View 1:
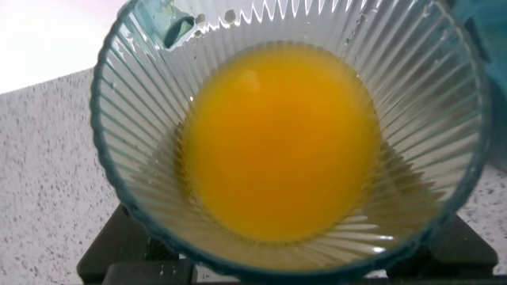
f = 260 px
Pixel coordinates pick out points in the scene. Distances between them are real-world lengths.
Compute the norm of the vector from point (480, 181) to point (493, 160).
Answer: 18 mm
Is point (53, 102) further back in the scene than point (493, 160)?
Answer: yes
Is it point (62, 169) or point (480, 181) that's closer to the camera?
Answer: point (480, 181)
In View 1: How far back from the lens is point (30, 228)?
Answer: 252 mm
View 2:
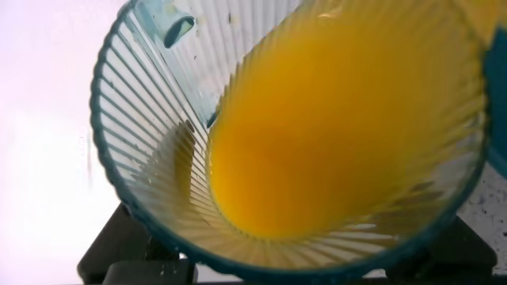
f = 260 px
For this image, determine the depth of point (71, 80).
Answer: 258 mm
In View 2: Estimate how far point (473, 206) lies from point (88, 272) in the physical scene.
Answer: 229 mm
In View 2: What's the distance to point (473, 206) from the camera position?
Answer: 178 mm
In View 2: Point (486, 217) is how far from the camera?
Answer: 173 mm
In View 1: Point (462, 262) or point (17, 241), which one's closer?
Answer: point (462, 262)
